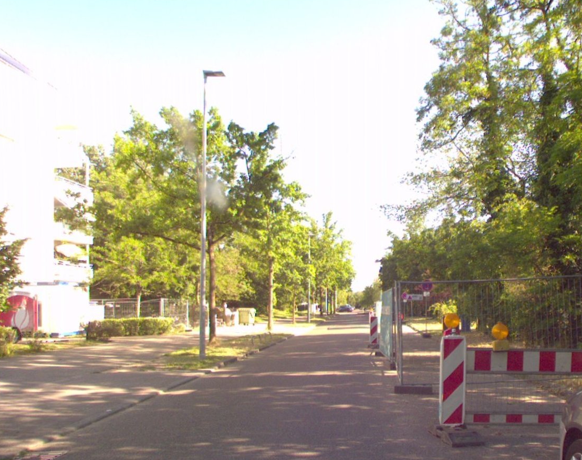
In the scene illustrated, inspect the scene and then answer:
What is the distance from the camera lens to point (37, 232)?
34.8 meters

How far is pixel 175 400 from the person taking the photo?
8994 millimetres

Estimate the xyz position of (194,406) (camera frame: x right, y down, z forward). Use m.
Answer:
(-1.54, 2.85, 8.30)

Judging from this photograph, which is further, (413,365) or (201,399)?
(413,365)

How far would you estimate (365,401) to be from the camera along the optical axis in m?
7.80

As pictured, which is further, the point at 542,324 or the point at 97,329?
the point at 97,329

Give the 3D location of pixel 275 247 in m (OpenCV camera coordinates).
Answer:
(-0.72, 1.02, 28.87)

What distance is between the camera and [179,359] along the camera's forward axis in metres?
15.4

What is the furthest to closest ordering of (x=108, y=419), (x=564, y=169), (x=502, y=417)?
(x=108, y=419), (x=564, y=169), (x=502, y=417)

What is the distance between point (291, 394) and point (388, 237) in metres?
18.7

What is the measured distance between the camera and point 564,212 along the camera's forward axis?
44.9 ft

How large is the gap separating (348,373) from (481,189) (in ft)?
36.9

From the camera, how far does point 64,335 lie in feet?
93.8

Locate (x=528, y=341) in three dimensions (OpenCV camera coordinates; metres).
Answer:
(7.36, 3.34, 14.66)

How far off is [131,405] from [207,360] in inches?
233

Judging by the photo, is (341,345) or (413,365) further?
(341,345)

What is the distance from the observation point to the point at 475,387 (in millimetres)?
9015

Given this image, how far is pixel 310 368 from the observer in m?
12.6

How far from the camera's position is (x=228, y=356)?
16229mm

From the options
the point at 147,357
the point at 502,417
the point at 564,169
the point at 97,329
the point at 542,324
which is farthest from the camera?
the point at 97,329

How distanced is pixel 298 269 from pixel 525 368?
128 feet

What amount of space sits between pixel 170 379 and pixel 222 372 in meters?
1.67

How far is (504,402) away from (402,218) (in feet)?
49.9
